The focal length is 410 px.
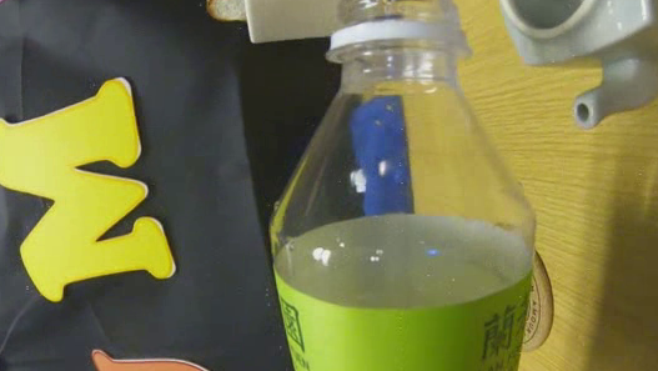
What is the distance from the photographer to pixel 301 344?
78mm

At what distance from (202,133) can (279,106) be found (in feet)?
0.377

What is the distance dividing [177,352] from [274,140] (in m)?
0.424

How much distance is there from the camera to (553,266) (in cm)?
23.4

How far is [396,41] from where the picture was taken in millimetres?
79

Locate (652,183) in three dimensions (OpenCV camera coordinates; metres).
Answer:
(0.157, -0.009, 0.148)

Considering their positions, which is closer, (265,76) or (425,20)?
(425,20)

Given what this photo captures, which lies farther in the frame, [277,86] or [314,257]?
[277,86]

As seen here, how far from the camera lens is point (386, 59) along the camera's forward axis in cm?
8.1

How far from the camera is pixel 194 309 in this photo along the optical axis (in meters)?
0.576

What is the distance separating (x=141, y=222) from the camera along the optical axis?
0.550 metres

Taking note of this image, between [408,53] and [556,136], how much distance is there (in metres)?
0.188

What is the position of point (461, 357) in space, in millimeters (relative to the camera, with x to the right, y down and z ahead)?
(24, 37, 64)

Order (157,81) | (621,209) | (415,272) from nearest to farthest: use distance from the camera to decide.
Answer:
(415,272) → (621,209) → (157,81)

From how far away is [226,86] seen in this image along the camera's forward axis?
1.766ft

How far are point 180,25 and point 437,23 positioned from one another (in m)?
0.555

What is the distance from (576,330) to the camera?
0.688ft

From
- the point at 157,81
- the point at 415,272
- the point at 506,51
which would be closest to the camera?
the point at 415,272

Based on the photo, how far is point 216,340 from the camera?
58.4cm

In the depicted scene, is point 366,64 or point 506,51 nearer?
point 366,64

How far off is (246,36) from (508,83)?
15.95 inches

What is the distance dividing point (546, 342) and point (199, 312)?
51.0 centimetres

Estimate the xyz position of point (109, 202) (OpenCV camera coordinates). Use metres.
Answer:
(-0.339, 0.014, 0.541)
